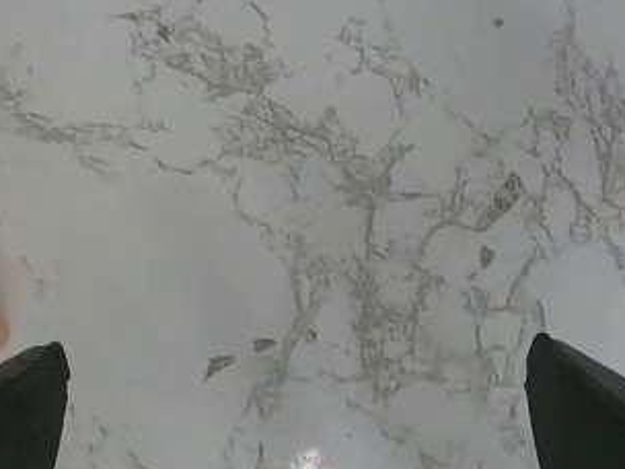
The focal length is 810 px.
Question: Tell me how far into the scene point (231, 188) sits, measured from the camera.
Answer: Around 32.4 cm.

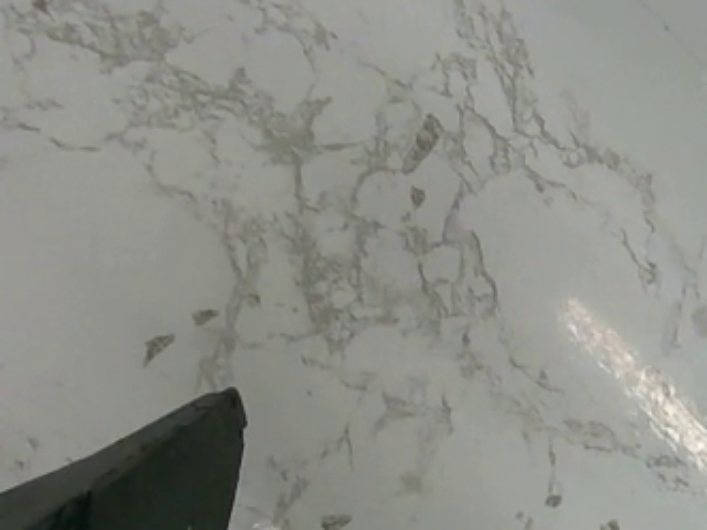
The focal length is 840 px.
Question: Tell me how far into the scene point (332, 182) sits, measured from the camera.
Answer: Around 32.9 cm.

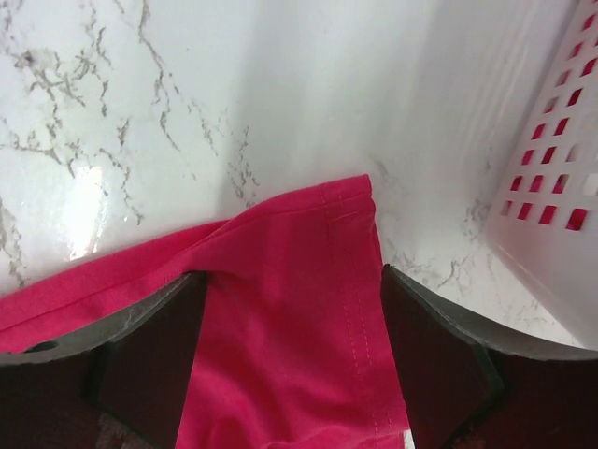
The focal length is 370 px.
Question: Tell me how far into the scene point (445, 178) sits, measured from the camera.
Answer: Around 16.1 cm.

